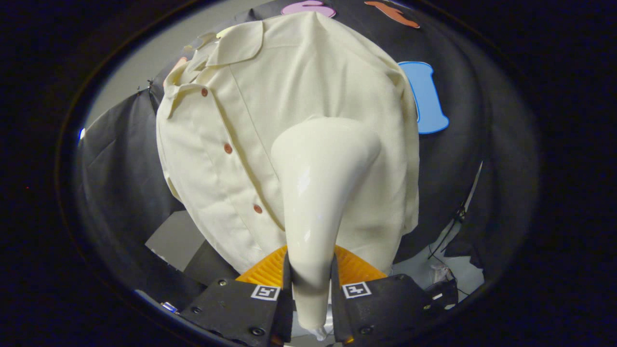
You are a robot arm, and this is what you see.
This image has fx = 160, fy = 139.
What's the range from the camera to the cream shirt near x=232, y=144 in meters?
0.188
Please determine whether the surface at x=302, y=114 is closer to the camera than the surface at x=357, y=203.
yes
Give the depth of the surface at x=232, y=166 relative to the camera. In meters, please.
0.202
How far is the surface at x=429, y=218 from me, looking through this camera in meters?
0.575
